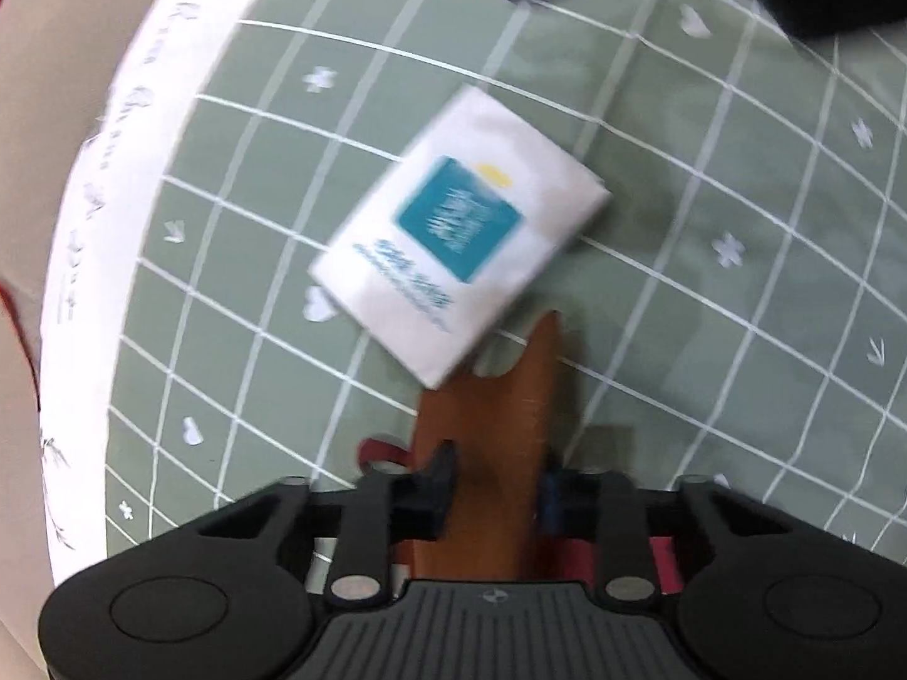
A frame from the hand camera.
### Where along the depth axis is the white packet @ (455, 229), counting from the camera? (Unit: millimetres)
165 mm

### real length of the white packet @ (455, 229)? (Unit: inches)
3.8 in

